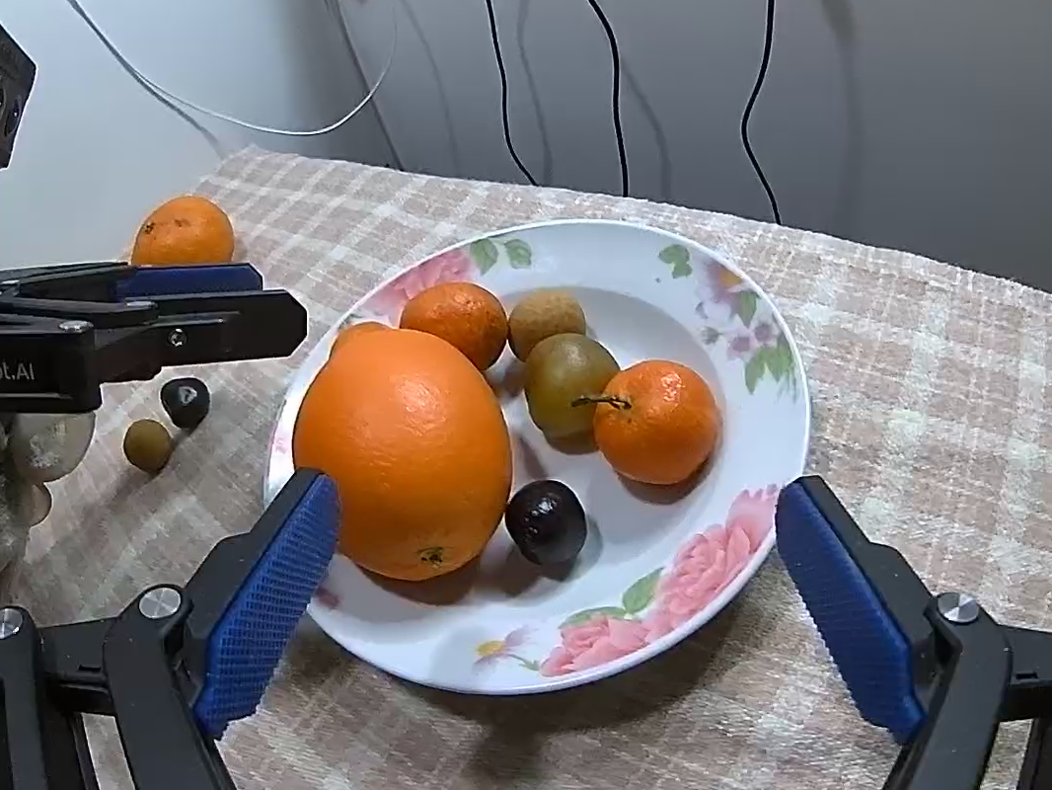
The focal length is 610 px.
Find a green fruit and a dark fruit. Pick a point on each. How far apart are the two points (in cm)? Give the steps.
Green fruit: at (570, 383), depth ≈ 19.1 cm
Dark fruit: at (546, 523), depth ≈ 16.3 cm
Offset across the image ≈ 3.7 cm
Depth offset = 19.1 − 16.3 = 2.8 cm
Straight-line distance = √(offset across the image² + depth offset²) = √(3.7² + 2.8²) = 4.6 cm
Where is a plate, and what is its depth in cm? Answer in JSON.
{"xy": [788, 383], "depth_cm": 17.0}
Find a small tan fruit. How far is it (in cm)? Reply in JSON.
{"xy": [148, 444], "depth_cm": 23.5}
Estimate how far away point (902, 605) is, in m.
0.069
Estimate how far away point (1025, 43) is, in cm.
26.3
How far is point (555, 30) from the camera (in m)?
0.457
